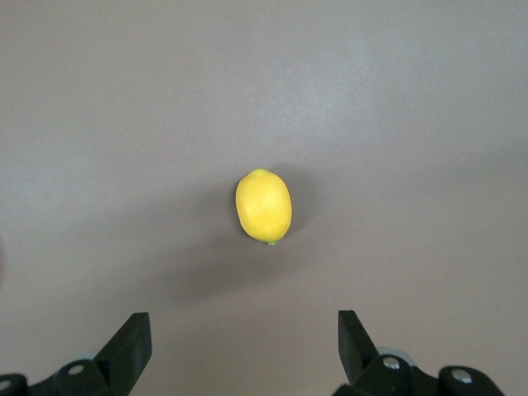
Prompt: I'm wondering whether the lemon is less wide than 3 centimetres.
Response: nope

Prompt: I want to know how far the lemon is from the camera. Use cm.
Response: 35.6 centimetres

